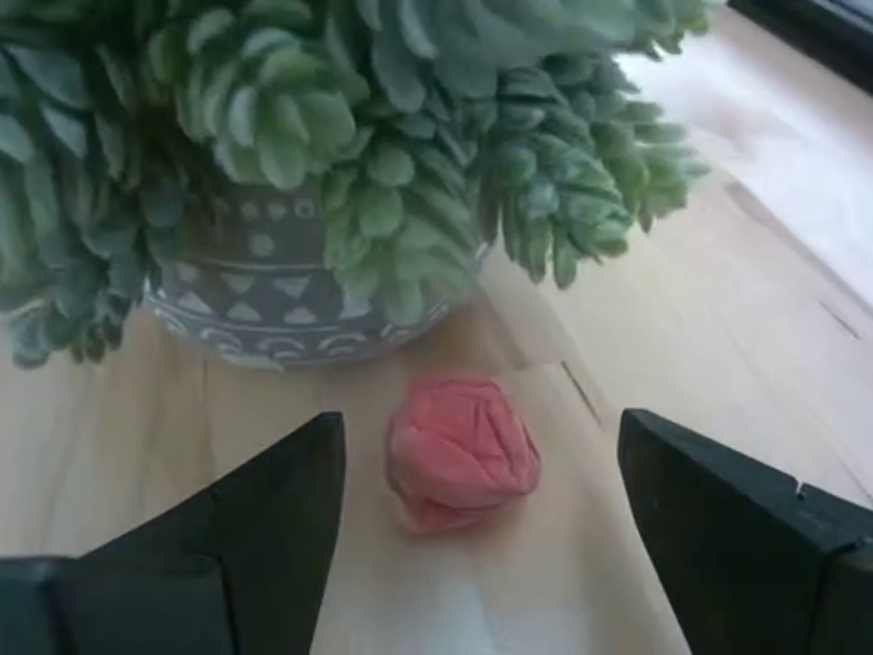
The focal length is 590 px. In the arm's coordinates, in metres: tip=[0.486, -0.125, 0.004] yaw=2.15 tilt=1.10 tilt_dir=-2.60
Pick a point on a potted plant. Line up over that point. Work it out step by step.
Potted plant: pixel (253, 162)
Where the gripper would land: (483, 429)
Error right in the image: about -0.033 m
Error up in the image: about -0.008 m (as if seen from straight overhead; perspective puts the point's pixel above the landing spot)
Image right, in the arm's axes = (cos(yaw), sin(yaw)) = (cos(2.15), sin(2.15)) = (-0.547, 0.837)
Image up, in the arm's axes = (-sin(yaw), cos(yaw)) = (-0.837, -0.547)
Move = error right * image right + error up * image up = -0.033 * (-0.547, 0.837) + (-0.008) * (-0.837, -0.547) = (0.025, -0.023) m
Goal = tip + move = (0.486, -0.125) + (0.025, -0.023) = (0.511, -0.148) m
Length of the move = sqrt(0.025^2 + (-0.023)^2) = 0.034 m
Lined up to begin with (within 0.02 m)? 0.034 >= 0.02, so no
